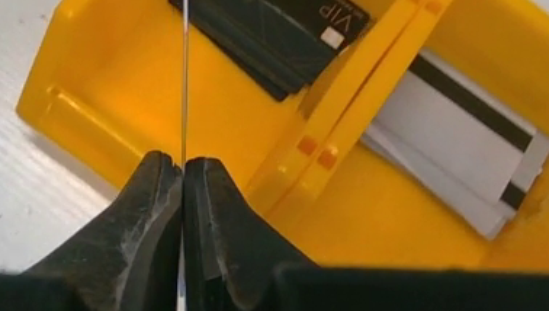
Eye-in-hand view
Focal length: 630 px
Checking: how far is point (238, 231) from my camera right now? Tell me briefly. Roughly 94 millimetres.
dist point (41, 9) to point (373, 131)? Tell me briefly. Roughly 189 millimetres.
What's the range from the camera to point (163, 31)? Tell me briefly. Somewhere near 331 millimetres.
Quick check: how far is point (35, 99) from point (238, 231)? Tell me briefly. They're about 209 millimetres apart.
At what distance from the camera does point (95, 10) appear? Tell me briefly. Its depth is about 257 millimetres.
